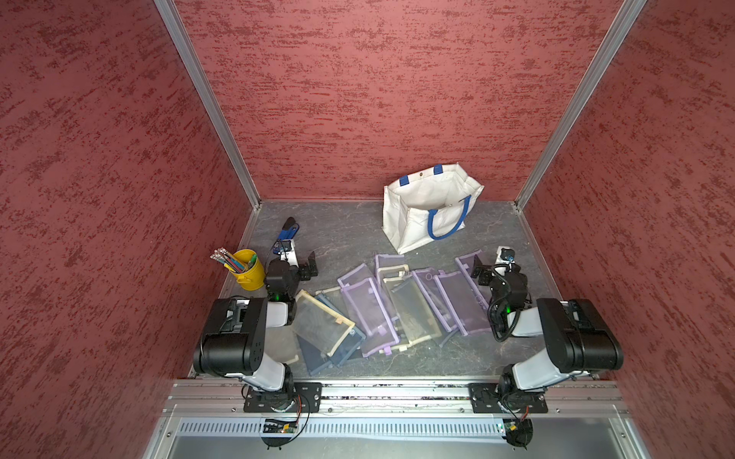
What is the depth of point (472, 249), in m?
1.07
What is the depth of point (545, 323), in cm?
51.8
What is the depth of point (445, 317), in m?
0.87
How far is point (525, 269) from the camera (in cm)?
102.3
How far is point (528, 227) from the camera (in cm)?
121.7
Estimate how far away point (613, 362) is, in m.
0.45
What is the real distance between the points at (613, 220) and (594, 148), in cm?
23.6
